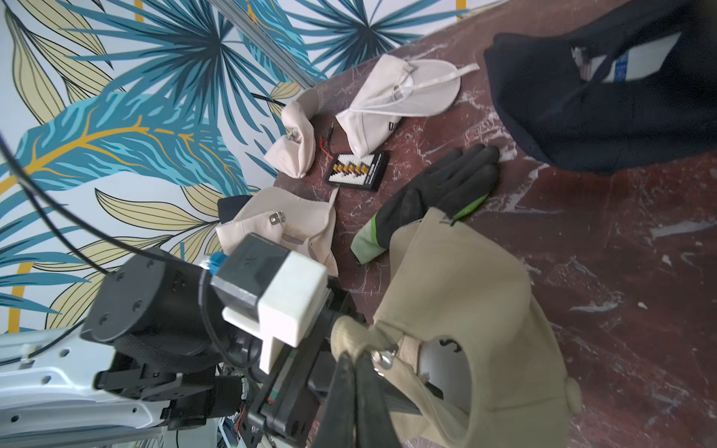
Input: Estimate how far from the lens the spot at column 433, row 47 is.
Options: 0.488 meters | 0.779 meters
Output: 0.488 meters
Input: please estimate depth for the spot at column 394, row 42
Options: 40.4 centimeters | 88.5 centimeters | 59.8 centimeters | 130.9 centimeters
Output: 59.8 centimeters
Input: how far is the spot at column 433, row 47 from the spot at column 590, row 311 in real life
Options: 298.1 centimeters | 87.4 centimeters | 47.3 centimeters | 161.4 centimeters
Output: 47.3 centimeters
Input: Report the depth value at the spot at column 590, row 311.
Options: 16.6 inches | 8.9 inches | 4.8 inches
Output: 8.9 inches
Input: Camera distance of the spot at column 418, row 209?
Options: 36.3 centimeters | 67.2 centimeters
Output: 36.3 centimeters
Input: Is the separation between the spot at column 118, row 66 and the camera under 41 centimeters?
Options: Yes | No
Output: No
